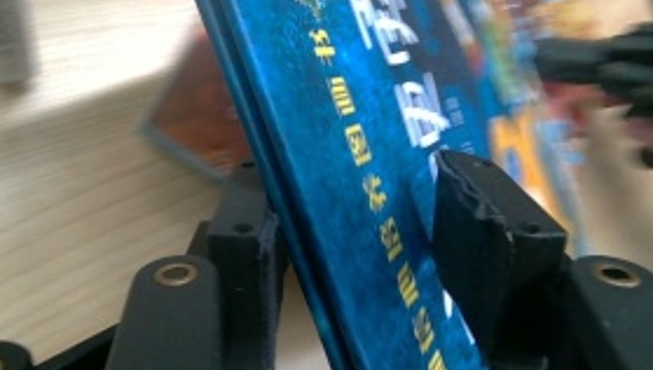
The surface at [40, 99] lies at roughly 191 mm from the camera.
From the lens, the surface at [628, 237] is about 414 mm away.
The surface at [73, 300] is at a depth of 188 mm.
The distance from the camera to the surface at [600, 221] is 394 mm.
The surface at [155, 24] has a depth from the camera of 221 mm.
